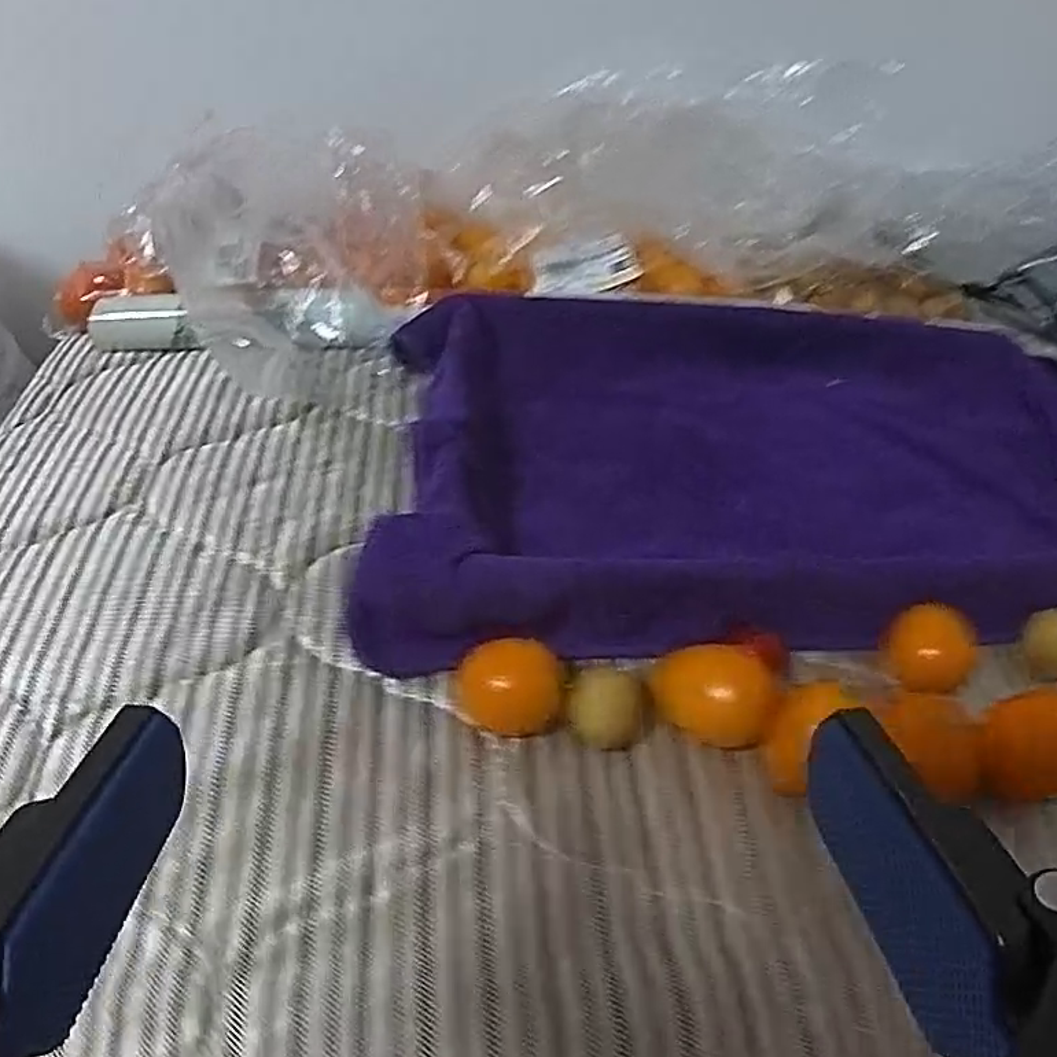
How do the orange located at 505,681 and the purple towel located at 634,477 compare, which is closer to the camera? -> The orange
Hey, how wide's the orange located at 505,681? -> 3 cm
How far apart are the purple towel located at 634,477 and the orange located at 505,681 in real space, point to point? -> 14 cm
